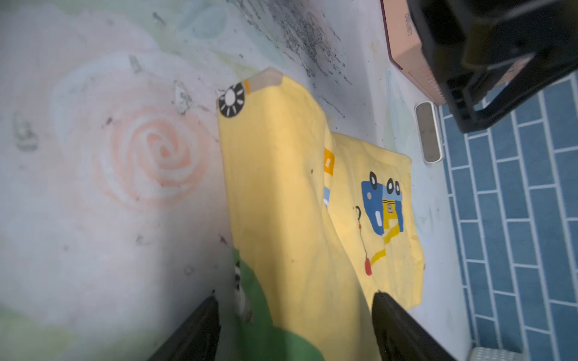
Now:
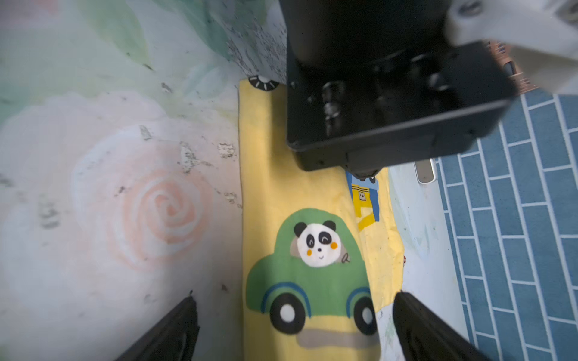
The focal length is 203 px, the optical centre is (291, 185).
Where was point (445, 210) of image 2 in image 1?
[450, 194]
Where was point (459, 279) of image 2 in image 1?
[460, 263]
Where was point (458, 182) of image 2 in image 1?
[464, 165]
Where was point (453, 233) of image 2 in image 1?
[457, 217]
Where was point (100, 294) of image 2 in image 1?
[86, 228]
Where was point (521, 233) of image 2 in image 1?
[527, 216]
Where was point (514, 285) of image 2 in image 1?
[516, 269]
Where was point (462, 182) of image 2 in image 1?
[468, 165]
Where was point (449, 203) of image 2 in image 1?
[453, 186]
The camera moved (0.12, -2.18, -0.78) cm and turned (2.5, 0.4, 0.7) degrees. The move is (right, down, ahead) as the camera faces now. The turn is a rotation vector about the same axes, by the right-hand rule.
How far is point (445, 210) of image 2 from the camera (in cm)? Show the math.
Same point in image 1: (450, 194)
Lens distortion: small
Corrected for the turn = (450, 194) rotated by (-2.5, -0.4, -0.7) degrees = (448, 201)
Parallax in y = 201 − 210 = -9 px, too small to triangulate
Depth ≈ 53.8 cm
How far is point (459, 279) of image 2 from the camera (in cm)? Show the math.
Same point in image 1: (460, 263)
Lens distortion: small, but non-square pixels can throw off triangulation
Depth ≈ 51.0 cm
